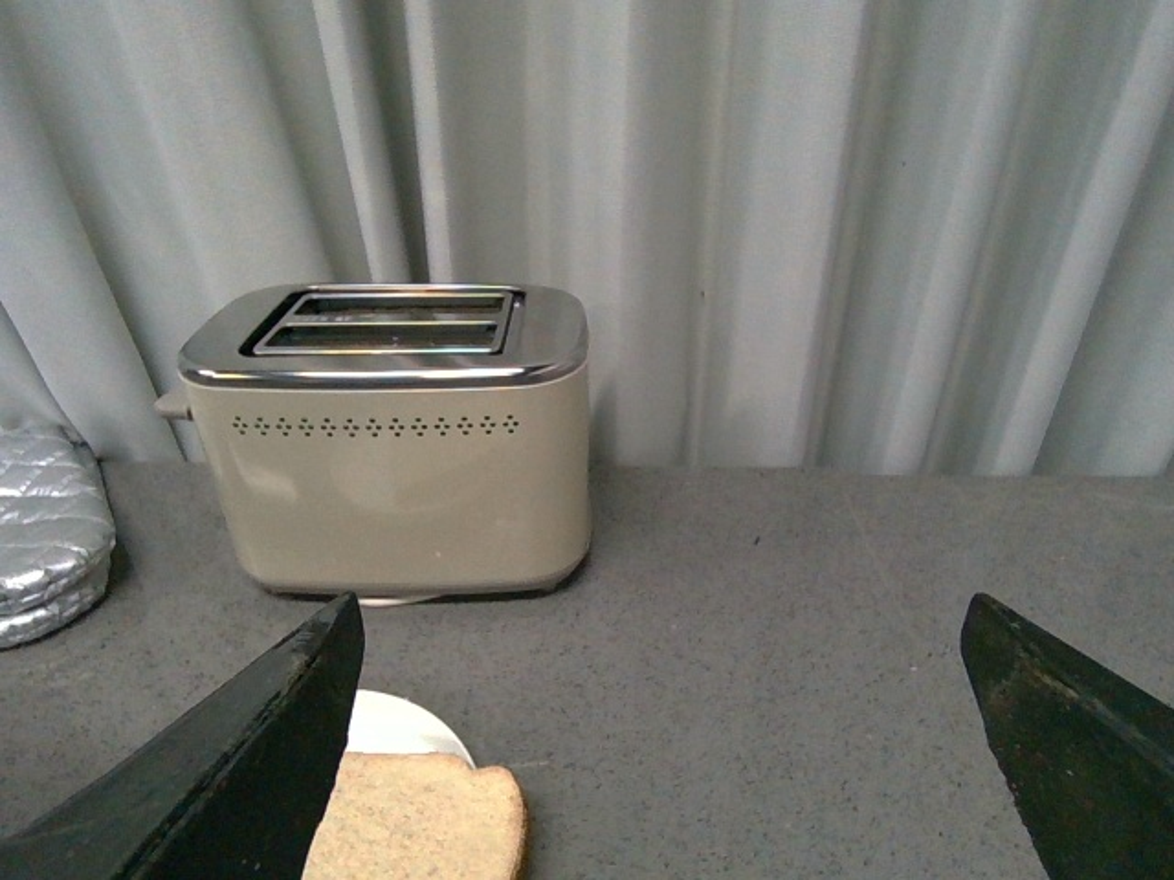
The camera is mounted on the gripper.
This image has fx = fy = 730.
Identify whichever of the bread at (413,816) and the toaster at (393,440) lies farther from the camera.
The toaster.
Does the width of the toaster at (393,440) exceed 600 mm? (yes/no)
No.
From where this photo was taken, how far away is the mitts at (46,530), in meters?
0.51 m.
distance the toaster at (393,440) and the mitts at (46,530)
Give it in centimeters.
28 cm.
